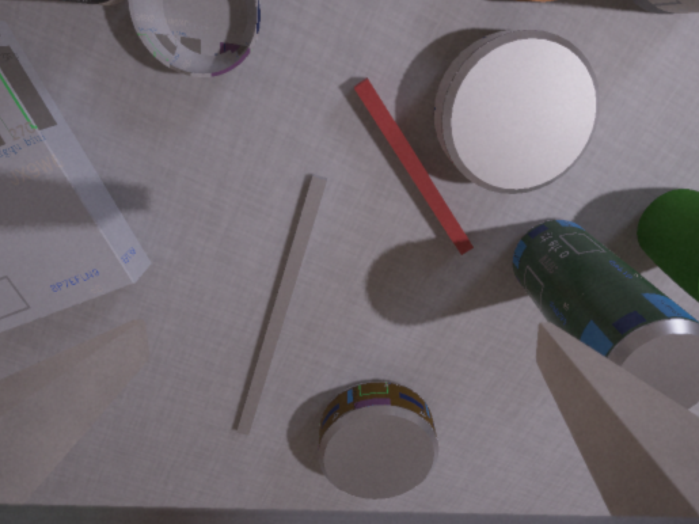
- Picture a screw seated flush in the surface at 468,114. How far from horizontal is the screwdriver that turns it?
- 90 degrees.
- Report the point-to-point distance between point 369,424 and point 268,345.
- 8.7 cm.
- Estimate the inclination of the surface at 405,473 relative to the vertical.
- 90 degrees.
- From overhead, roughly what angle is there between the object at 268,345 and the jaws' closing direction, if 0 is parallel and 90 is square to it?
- 70 degrees.
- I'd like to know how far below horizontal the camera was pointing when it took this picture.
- 66 degrees.
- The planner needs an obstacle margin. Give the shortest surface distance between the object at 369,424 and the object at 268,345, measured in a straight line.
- 4.7 cm.
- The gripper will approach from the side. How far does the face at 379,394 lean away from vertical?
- 0 degrees.
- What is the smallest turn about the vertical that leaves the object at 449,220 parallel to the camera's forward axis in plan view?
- 32 degrees.
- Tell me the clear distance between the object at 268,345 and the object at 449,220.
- 4.3 cm.
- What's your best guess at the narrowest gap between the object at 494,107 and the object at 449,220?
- 1.5 cm.
